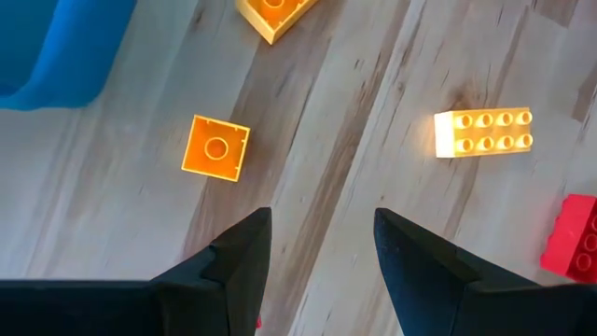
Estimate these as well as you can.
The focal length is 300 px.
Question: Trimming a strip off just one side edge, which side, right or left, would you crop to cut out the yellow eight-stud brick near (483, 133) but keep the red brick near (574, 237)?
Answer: left

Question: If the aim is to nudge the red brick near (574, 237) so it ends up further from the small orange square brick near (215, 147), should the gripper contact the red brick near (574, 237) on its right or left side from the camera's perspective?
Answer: left

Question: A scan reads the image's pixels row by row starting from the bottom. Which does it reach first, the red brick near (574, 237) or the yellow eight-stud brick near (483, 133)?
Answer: the red brick

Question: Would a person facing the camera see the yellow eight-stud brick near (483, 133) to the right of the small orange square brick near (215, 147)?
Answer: no

